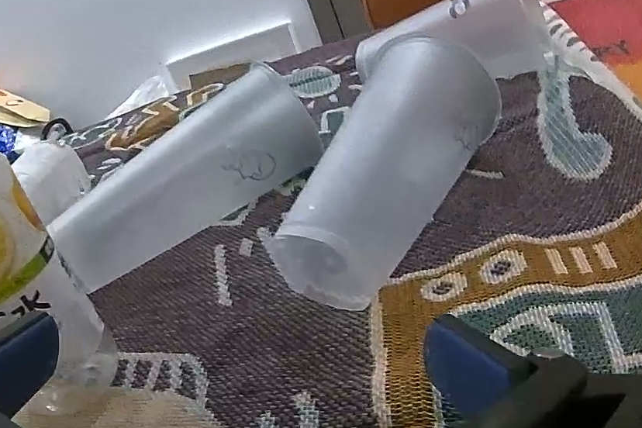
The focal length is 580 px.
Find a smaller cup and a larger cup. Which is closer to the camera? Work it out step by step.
Smaller cup: at (497, 18), depth ~ 36.9 cm
Larger cup: at (428, 105), depth ~ 28.4 cm
Depths: 28.4 < 36.9
Closer to the camera: larger cup
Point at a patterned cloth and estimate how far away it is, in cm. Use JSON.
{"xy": [578, 235], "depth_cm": 24.0}
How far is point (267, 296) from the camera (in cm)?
30.4
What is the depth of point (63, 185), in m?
0.480
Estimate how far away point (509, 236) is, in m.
0.257
